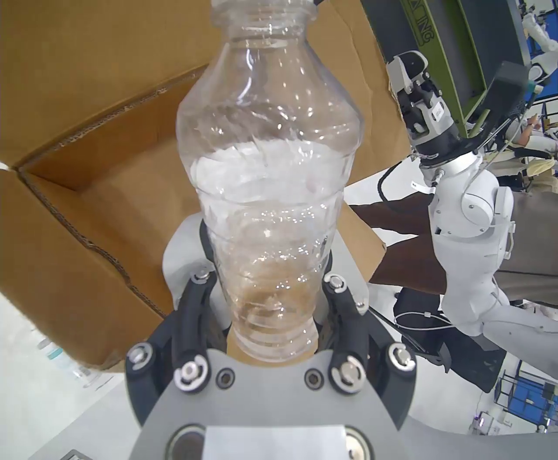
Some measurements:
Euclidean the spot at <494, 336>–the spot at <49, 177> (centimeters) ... 77.1
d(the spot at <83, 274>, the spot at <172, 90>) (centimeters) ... 21.1
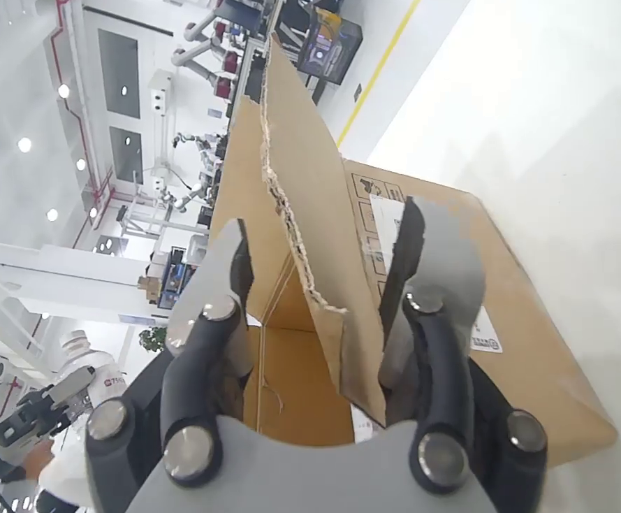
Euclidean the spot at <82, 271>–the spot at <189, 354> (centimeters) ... 587.7
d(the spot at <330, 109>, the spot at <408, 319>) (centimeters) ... 281.0
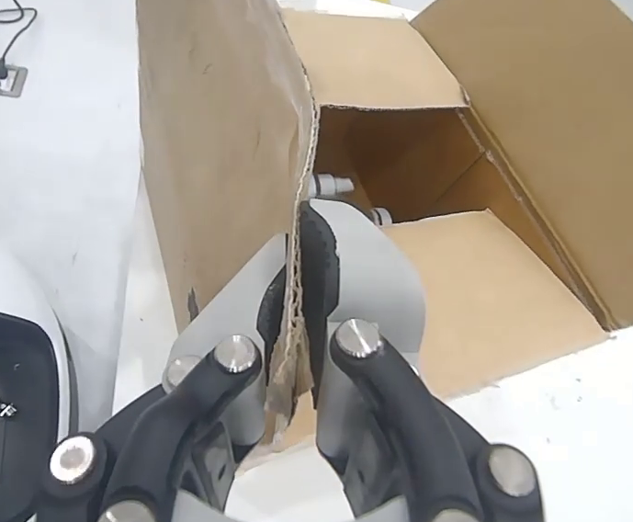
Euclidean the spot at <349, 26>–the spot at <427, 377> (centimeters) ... 28.5
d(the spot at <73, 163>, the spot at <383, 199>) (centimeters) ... 85.4
